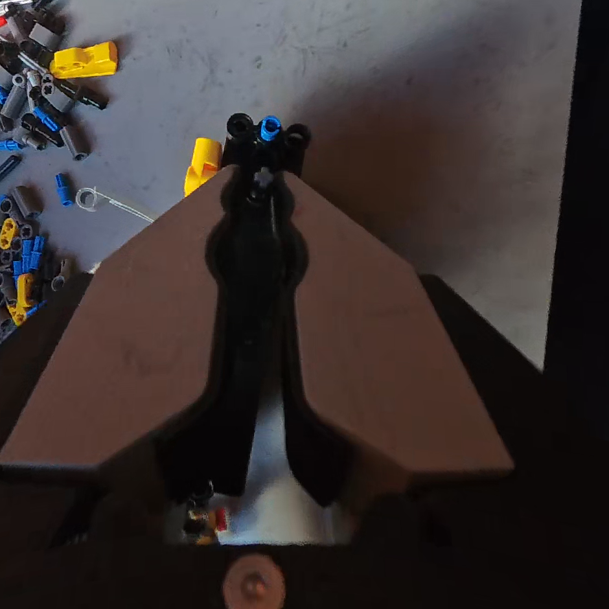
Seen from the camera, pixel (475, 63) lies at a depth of 7.4 inches.
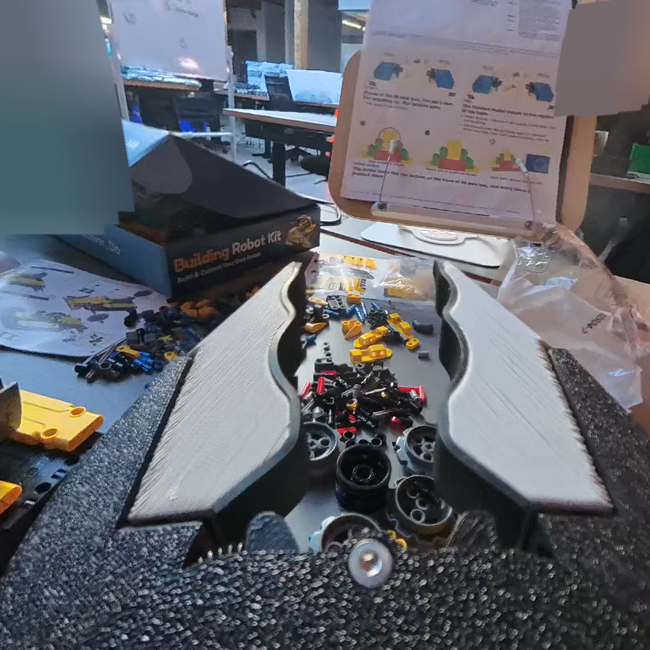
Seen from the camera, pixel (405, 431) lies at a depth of 10.1 inches.
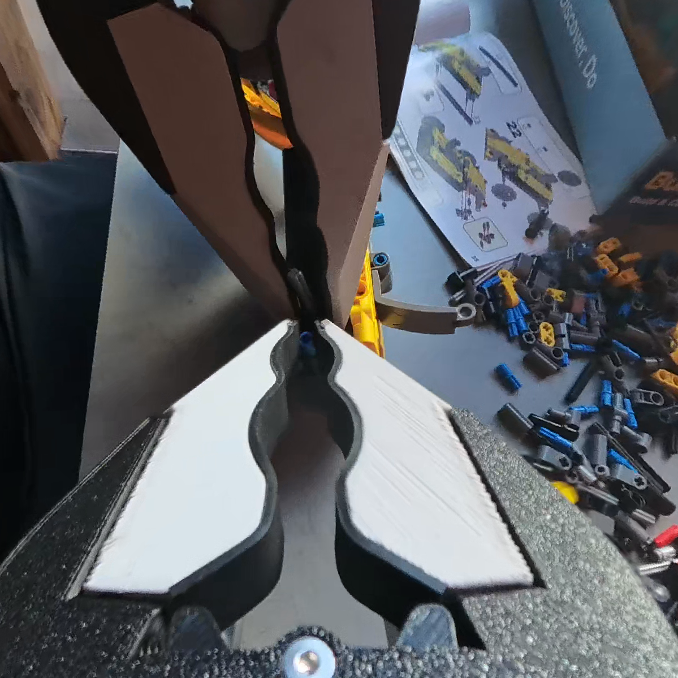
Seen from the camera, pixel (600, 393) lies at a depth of 9.8 inches.
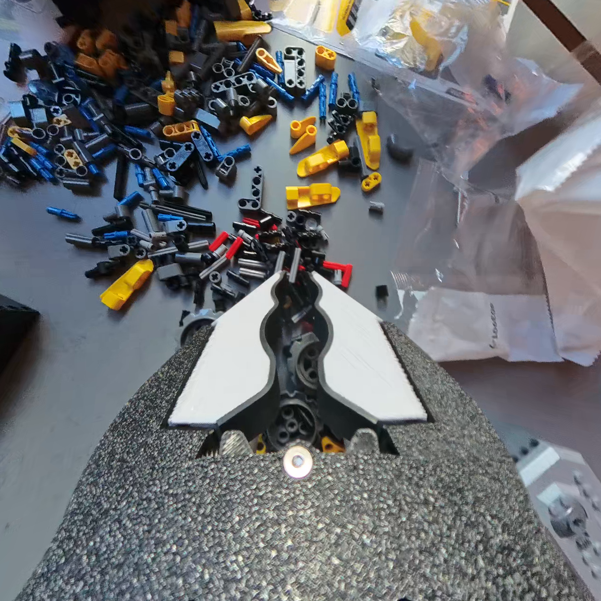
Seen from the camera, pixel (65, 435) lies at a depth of 6.1 inches.
